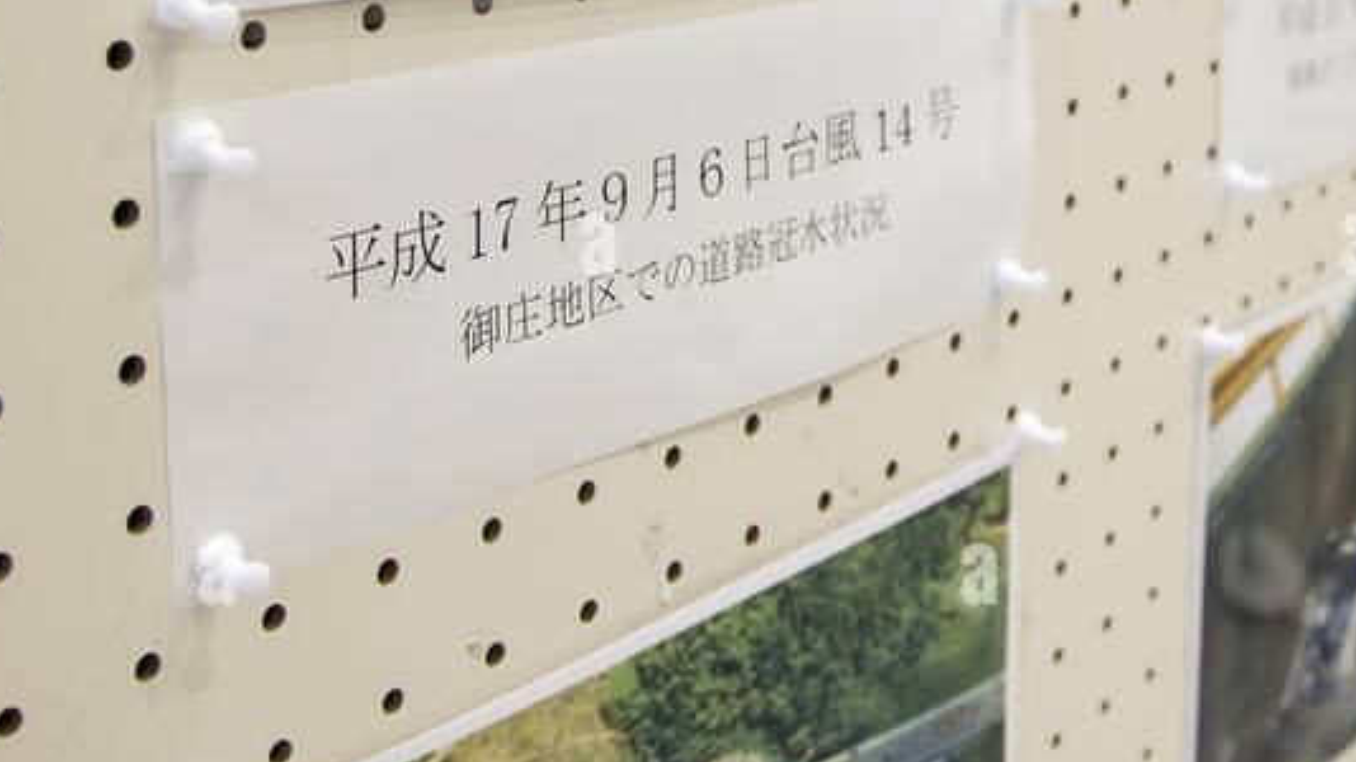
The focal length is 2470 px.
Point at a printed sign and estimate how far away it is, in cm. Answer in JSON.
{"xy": [570, 252], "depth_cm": 56.0}
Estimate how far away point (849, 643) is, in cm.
67.5
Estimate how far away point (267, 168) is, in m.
0.495
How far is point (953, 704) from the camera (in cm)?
71.9
